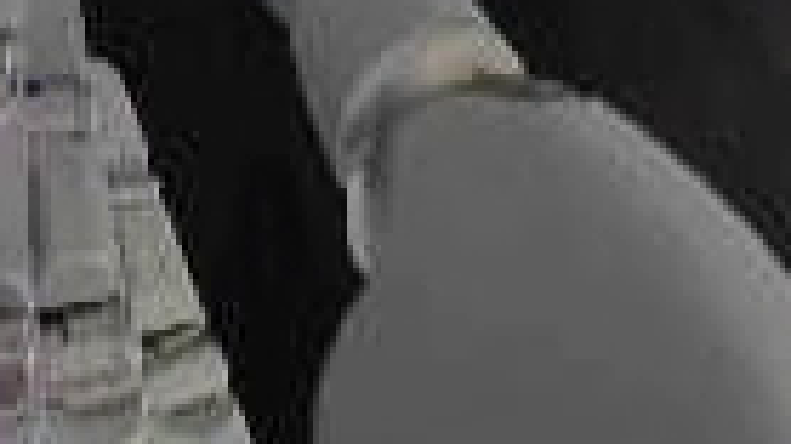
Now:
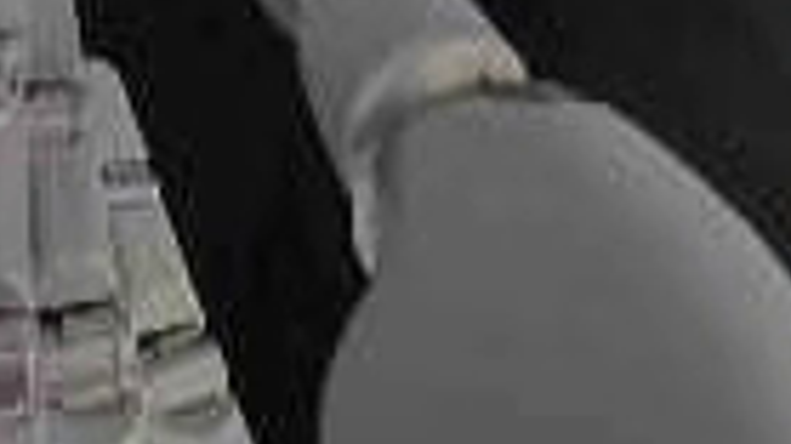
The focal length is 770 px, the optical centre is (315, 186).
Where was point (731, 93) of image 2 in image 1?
[719, 82]
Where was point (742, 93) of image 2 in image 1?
[731, 83]
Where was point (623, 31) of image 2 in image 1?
[614, 13]
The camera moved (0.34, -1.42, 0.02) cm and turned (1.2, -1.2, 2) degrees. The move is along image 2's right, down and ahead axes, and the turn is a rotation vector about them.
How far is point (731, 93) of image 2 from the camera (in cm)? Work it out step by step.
Match in image 1: (719, 82)
Lens distortion: too large to triangulate
Depth by eye ≈ 107.7 cm
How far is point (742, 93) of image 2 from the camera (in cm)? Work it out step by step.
Match in image 1: (731, 83)
Lens distortion: too large to triangulate
Depth by eye ≈ 109.3 cm
